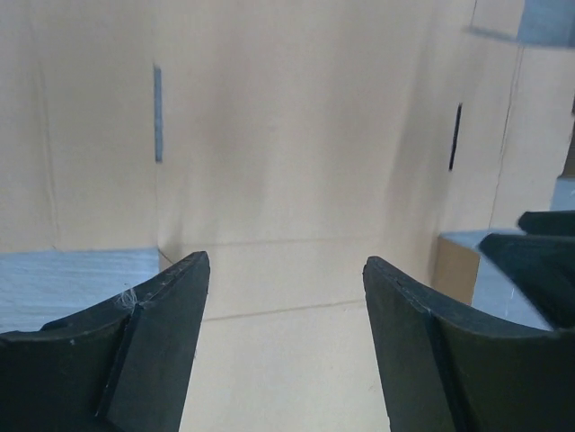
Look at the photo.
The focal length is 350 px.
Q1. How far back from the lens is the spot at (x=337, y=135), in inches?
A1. Approximately 10.9in.

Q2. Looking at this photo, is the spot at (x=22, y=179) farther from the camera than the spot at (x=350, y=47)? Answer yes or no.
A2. No.

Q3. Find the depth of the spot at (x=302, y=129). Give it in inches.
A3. Approximately 10.5in.

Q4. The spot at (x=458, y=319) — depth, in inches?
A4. Approximately 3.1in.

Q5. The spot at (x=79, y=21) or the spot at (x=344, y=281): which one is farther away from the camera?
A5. The spot at (x=344, y=281).

